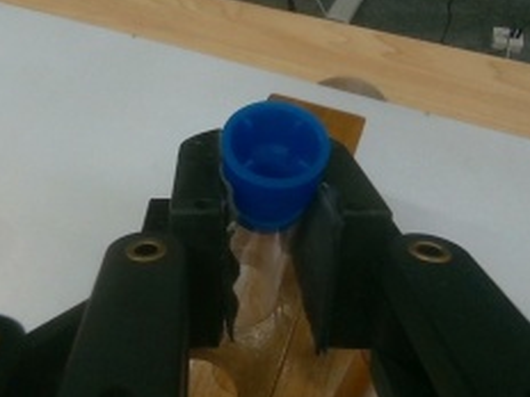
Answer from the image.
viewer distance to the blue cap located at (275, 158) ... 9.2 centimetres
the blue cap located at (275, 158) width, estimated ... 1.8 centimetres
